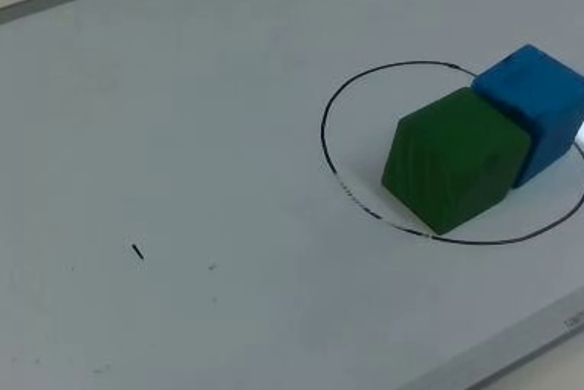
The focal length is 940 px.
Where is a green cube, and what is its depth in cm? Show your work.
Location: (457, 153)
Edge pixels: (409, 207), (496, 110)
Span in the image = √((496 − 409)² + (207 − 110)²) = 130 px
Real span ≈ 6.7 cm
Distance = focal length × real span / span in the image = 940 × 6.7 / 130 = 48.4 cm
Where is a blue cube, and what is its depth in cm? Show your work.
Location: (535, 92)
Edge pixels: (505, 58), (566, 152)
Span in the image = √((566 − 505)² + (152 − 58)²) = 112 px
Real span ≈ 6.5 cm
Distance = focal length × real span / span in the image = 940 × 6.5 / 112 = 54.6 cm
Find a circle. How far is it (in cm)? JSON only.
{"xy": [574, 207], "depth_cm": 52.7}
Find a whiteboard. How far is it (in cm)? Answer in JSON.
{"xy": [168, 323], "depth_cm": 47.3}
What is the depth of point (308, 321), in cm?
47.4
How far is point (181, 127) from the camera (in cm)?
56.8
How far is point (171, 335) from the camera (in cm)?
46.8
